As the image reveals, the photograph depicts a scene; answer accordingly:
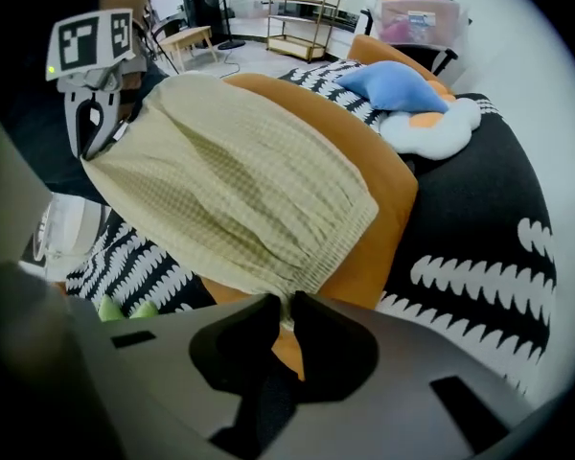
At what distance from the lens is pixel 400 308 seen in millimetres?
136

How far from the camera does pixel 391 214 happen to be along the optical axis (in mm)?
153

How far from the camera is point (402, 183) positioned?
0.535 ft

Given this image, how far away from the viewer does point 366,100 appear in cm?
33.1

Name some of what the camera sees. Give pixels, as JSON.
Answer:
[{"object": "blue cushion", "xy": [402, 82]}, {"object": "black-and-white patterned throw", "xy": [481, 266]}]

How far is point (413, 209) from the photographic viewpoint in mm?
171

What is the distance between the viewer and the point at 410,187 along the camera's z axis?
0.169m

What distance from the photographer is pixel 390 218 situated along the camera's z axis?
15.2 cm
